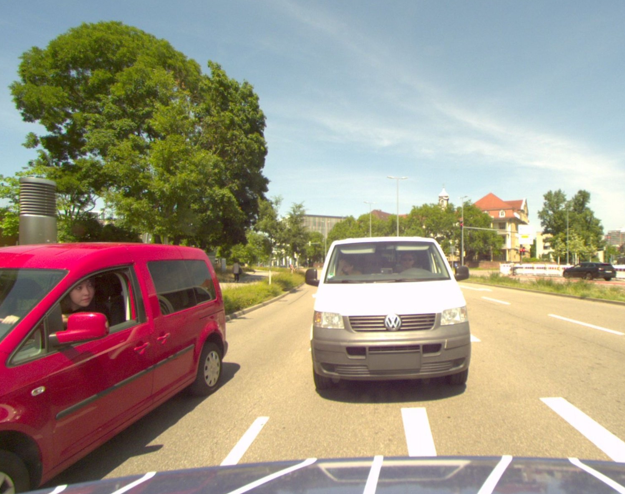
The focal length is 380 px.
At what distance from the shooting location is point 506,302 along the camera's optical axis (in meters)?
13.6

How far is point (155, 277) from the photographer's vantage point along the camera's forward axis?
4.22 metres

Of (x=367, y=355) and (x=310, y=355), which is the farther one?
(x=310, y=355)

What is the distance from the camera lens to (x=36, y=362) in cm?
273

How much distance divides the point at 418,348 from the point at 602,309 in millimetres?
10564

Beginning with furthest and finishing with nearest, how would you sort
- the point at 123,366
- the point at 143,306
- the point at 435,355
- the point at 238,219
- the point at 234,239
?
1. the point at 234,239
2. the point at 238,219
3. the point at 143,306
4. the point at 435,355
5. the point at 123,366

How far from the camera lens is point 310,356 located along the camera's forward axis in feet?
13.3

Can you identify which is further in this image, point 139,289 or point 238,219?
point 238,219

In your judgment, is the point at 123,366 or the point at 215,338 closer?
the point at 123,366

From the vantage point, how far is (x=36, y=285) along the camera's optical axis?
3157 millimetres

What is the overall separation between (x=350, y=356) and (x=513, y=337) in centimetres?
544

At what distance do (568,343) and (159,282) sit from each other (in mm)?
7131

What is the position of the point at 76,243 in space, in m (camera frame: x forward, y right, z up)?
(37.52, -20.06, 0.20)

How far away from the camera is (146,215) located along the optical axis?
951 cm

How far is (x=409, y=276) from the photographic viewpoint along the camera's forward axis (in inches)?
222

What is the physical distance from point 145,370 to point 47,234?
13305 millimetres

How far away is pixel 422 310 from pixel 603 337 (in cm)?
568

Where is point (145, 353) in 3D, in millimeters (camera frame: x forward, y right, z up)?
(3658, -1440, -953)

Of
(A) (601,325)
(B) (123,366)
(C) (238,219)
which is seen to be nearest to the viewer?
(B) (123,366)

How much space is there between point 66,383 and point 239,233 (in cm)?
3278

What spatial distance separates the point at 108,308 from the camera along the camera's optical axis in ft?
11.7

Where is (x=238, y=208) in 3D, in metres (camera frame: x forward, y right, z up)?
(29.59, -5.12, 2.80)

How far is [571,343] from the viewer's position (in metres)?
6.59
